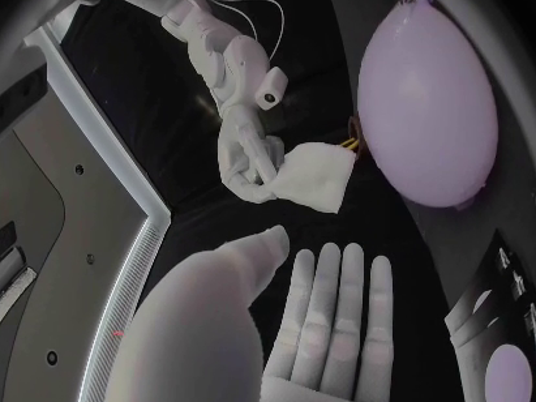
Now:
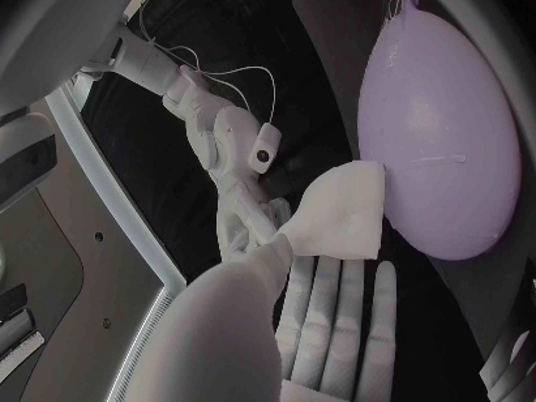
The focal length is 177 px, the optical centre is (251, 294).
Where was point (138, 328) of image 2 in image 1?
[122, 261]
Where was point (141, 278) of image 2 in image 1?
[124, 210]
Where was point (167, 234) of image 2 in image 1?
[151, 163]
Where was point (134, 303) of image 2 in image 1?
[118, 236]
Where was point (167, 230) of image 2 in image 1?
[151, 159]
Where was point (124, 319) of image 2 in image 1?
[108, 253]
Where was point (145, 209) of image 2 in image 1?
[128, 138]
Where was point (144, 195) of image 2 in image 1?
[127, 123]
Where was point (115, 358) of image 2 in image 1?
[100, 293]
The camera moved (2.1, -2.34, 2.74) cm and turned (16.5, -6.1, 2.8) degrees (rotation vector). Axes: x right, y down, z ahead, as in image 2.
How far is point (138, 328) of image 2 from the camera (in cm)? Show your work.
Match in image 1: (122, 261)
Lens distortion: too large to triangulate
Depth by eye ≈ 118.3 cm
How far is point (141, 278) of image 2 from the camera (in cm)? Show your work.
Match in image 1: (124, 210)
Lens distortion: too large to triangulate
Depth by eye ≈ 129.4 cm
